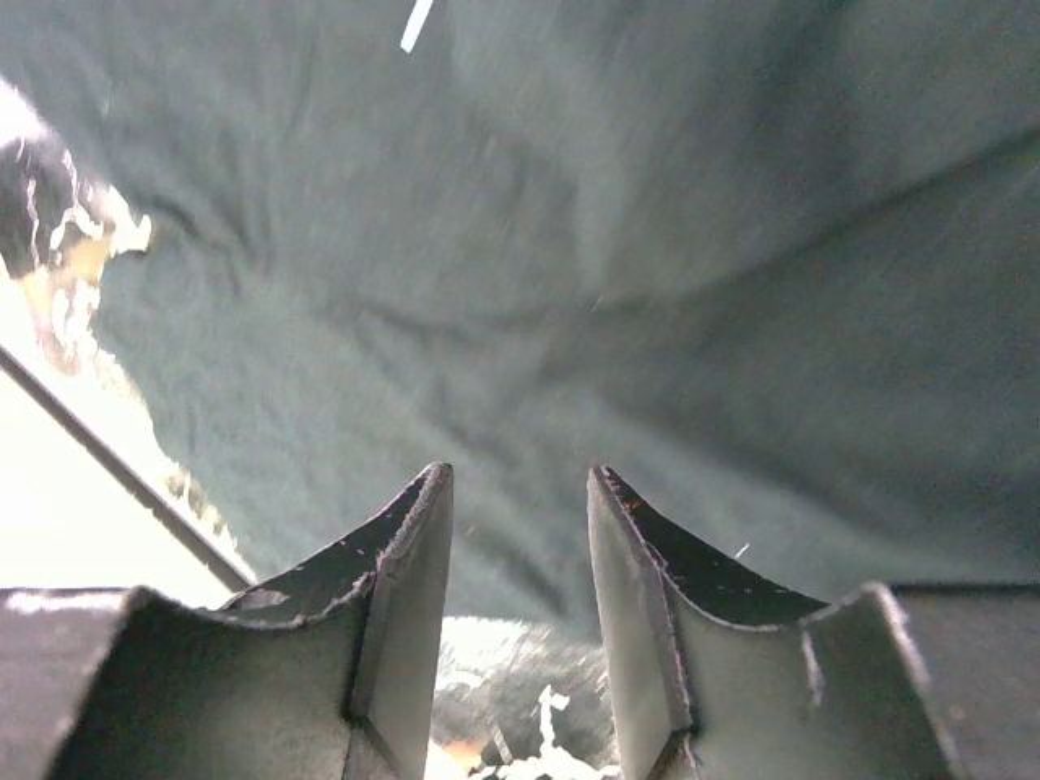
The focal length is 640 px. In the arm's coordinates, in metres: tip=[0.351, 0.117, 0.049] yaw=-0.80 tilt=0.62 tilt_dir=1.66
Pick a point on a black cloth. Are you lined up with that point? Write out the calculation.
Black cloth: pixel (706, 247)
Spot straight below the gripper: (592, 403)
Gap right in the image ≈ 0.028 m
Gap up in the image ≈ 0.048 m
Image right, in the arm's axes = (cos(yaw), sin(yaw)) = (cos(-0.80), sin(-0.80)) = (0.697, -0.717)
Image up, in the arm's axes = (-sin(yaw), cos(yaw)) = (0.717, 0.697)
Move = gap right × image right + gap up × image up = 0.028 × (0.697, -0.717) + 0.048 × (0.717, 0.697) = (0.054, 0.013) m
Target = tip + move = (0.351, 0.117) + (0.054, 0.013) = (0.405, 0.130) m
Distance to move = √(0.054² + 0.013²) = 0.056 m
Lined up (within 0.02 m)? 0.056 ≥ 0.02, so no
